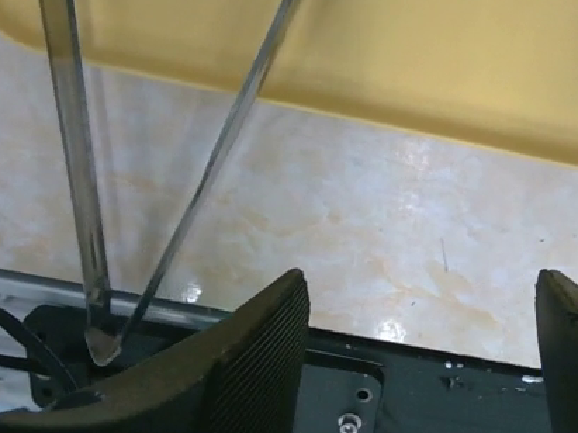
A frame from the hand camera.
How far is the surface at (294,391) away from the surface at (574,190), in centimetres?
19.5
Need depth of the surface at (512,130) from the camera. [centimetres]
26.0
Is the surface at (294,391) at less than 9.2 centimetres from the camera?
No.
